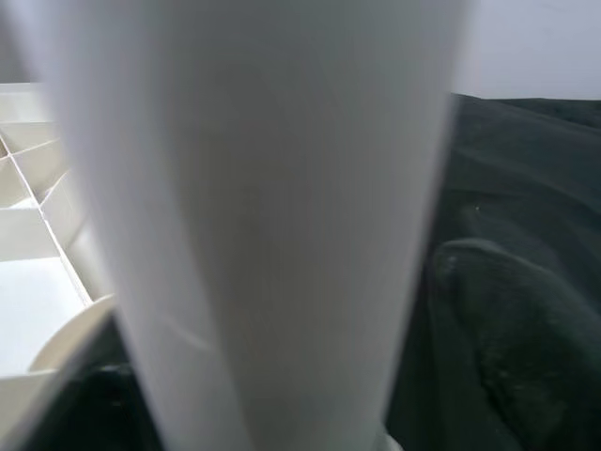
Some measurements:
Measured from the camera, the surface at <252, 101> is 61 mm away.
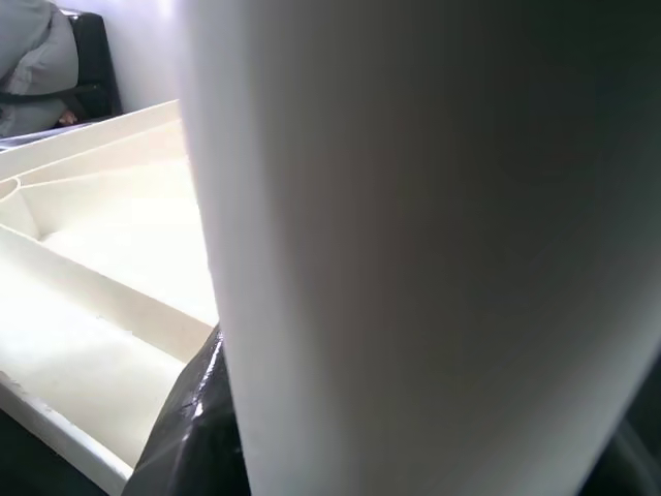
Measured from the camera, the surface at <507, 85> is 40 mm away.
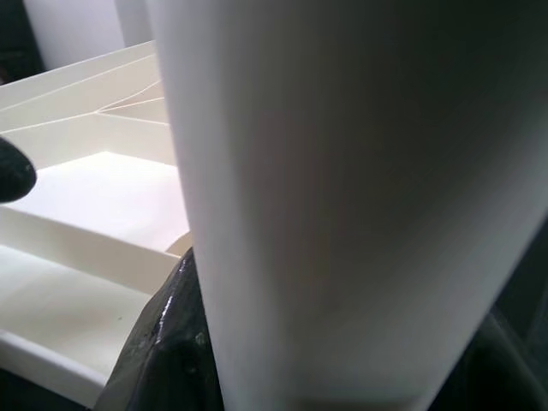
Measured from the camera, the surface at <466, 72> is 38 mm away.
